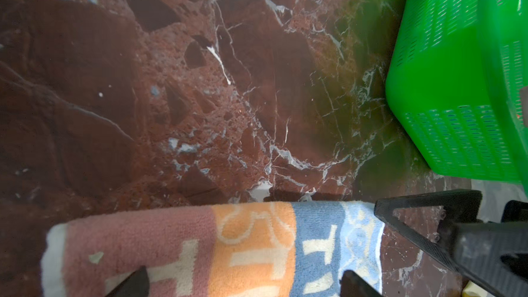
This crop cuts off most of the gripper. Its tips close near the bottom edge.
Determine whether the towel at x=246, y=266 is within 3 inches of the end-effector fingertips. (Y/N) Y
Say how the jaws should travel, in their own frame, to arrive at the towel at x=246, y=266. 0.1 inches right, 0.8 inches down and 1.0 inches forward
